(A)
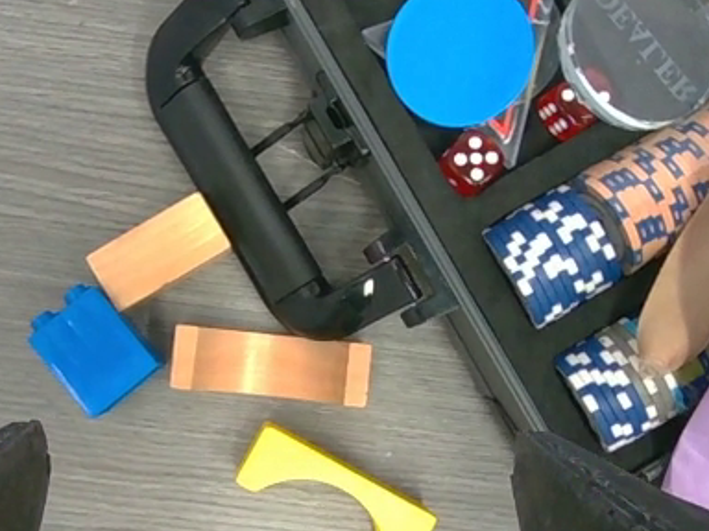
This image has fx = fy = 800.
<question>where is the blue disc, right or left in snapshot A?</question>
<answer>Right</answer>
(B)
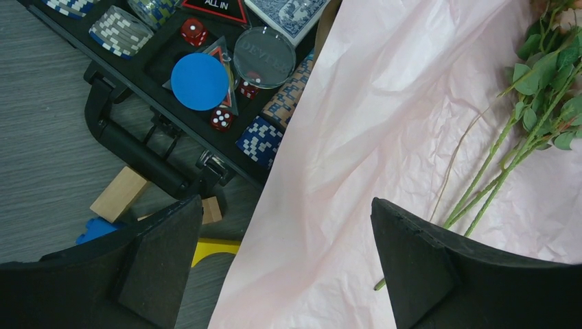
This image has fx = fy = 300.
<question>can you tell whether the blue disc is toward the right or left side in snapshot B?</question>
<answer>Left</answer>
